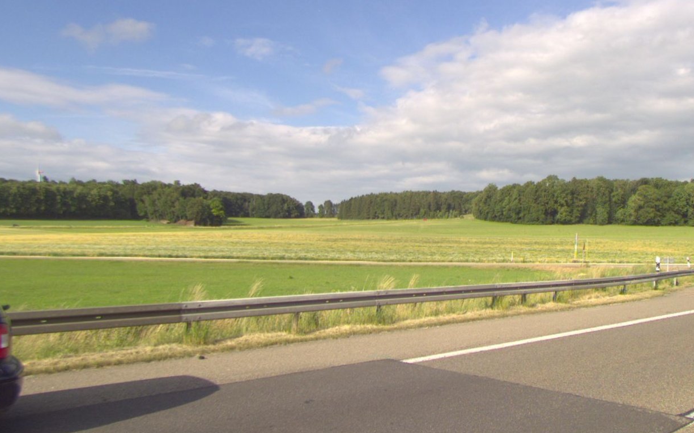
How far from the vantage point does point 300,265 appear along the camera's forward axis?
64.3 meters

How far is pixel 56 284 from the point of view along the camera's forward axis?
41.5m

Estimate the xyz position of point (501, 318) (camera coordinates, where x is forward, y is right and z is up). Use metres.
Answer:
(12.49, 3.53, -2.25)

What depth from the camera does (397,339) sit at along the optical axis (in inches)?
380

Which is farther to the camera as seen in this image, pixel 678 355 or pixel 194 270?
pixel 194 270

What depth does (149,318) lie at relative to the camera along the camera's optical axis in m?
8.67

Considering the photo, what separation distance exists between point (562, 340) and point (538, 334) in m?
0.86

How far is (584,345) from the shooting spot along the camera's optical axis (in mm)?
8797

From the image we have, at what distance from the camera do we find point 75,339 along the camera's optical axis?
36.7 ft

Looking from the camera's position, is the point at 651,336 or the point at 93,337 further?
the point at 93,337

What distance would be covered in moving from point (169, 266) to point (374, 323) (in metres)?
56.6

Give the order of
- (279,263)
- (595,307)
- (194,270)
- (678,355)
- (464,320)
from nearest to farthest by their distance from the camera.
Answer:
(678,355), (464,320), (595,307), (194,270), (279,263)

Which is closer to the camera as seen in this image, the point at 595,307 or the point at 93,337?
the point at 93,337

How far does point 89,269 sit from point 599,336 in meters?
59.9

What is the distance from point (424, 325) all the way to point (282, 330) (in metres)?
3.05

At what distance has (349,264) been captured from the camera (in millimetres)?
64240

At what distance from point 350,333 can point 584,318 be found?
18.8 ft

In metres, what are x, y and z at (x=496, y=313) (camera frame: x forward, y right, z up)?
(13.09, 3.57, -2.24)

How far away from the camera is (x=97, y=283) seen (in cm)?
4205

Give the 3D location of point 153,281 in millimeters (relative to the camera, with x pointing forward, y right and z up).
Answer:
(44199, -14691, -4806)

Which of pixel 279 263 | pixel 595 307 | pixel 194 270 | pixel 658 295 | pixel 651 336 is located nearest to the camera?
pixel 651 336

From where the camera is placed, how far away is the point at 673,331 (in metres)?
10.2

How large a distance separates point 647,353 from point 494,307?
6027mm
